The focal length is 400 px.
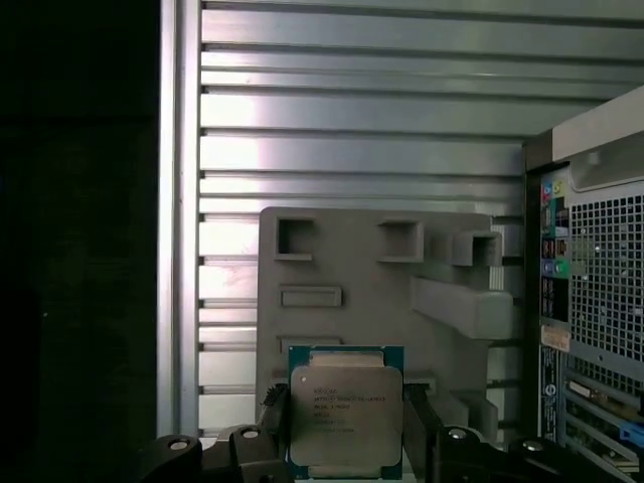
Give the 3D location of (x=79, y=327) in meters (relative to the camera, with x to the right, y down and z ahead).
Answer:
(-0.703, 0.236, 1.154)

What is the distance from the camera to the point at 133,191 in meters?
1.156

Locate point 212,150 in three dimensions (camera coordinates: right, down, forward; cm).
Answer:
(-10.0, -8.9, 36.9)

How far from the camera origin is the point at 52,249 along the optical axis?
115.3cm

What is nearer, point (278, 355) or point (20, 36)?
point (278, 355)

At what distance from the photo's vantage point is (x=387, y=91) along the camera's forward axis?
1.243ft

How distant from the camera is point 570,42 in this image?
38.9 centimetres

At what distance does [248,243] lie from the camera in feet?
1.213

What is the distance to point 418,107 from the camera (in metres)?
0.380

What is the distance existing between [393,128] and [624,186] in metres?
0.190

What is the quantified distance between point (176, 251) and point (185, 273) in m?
0.022

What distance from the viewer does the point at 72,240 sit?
1.155 meters

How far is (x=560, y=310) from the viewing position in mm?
340

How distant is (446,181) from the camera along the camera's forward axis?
15.04 inches

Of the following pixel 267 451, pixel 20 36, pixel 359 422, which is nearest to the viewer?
pixel 267 451

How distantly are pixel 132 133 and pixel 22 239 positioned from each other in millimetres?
445

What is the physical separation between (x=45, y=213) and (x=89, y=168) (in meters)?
0.183

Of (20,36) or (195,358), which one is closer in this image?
(195,358)

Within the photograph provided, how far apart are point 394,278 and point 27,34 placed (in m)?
1.359

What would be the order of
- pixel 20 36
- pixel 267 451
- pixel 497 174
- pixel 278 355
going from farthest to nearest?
1. pixel 20 36
2. pixel 497 174
3. pixel 278 355
4. pixel 267 451

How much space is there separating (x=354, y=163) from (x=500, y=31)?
19.5 centimetres

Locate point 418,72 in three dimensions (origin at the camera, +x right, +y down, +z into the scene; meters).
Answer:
(0.093, -0.167, 0.380)

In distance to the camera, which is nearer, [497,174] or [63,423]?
[497,174]
